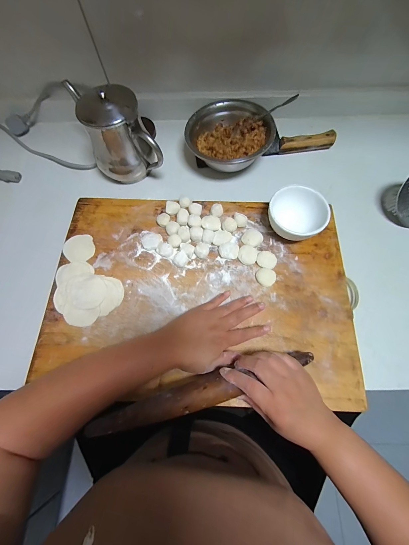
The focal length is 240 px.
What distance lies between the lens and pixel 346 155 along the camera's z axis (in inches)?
20.67

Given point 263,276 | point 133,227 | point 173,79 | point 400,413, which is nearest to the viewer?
point 263,276

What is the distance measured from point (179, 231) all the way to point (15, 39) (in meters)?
1.020

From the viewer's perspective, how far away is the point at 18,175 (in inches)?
20.48

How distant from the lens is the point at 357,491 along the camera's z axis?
0.266 m

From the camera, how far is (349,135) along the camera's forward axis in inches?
21.22

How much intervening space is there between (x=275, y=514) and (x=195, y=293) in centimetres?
27.2

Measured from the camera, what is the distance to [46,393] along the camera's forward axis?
0.262 meters

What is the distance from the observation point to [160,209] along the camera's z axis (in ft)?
1.514

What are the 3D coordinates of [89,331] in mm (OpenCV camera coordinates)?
(-183, 94, 378)

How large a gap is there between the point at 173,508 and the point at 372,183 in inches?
24.59

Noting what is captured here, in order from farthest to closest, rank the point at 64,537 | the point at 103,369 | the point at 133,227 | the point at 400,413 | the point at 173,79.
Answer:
the point at 400,413 > the point at 173,79 > the point at 133,227 > the point at 103,369 > the point at 64,537

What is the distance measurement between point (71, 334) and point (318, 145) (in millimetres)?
609

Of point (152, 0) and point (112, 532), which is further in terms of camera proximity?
point (152, 0)

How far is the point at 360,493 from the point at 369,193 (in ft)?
1.652

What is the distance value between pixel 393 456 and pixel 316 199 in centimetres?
163.5

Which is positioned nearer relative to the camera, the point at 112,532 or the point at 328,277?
the point at 112,532

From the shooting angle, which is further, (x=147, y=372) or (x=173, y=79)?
(x=173, y=79)

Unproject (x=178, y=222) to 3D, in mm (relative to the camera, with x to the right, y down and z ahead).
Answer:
(-48, -93, 436)

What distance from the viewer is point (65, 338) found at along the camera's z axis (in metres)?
0.377

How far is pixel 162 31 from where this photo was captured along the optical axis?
0.492m

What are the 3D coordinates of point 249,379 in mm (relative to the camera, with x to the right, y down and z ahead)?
(54, 129, 286)

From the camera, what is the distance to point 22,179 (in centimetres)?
52.3
